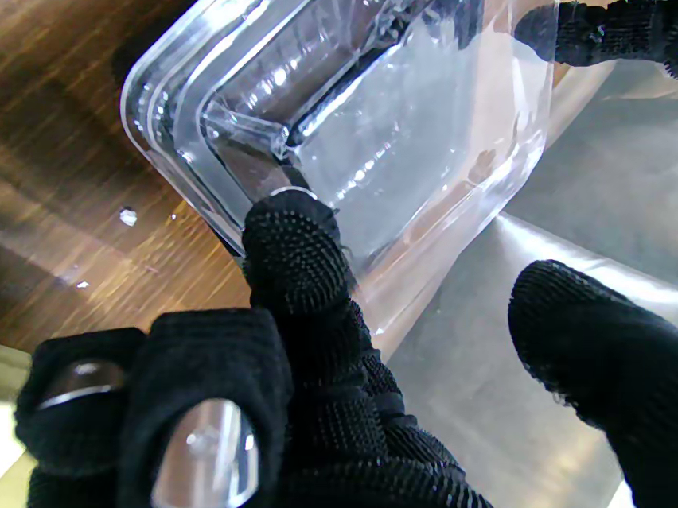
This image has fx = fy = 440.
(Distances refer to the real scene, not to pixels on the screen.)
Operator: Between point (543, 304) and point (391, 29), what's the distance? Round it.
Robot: roughly 0.09 m
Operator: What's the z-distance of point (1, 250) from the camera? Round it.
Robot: 0.11 m.
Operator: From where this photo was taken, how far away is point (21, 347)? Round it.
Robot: The depth is 0.13 m.
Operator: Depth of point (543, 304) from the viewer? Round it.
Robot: I'd estimate 0.08 m.
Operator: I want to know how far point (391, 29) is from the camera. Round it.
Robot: 0.13 m.
